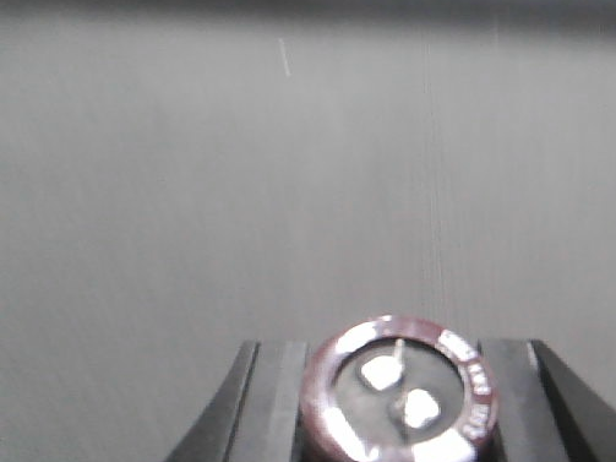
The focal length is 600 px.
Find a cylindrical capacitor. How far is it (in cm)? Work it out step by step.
Pixel: (398, 398)
Endpoints: (303, 424), (494, 424)
Span in pixels = 494 - 303 = 191 px
Real span ≈ 2.8 cm
Distance from the camera = focal length * real span / span in pixels = 600 * 2.8 / 191 = 8.8 cm
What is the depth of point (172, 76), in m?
0.468
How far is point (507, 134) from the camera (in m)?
0.433
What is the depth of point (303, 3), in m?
0.598
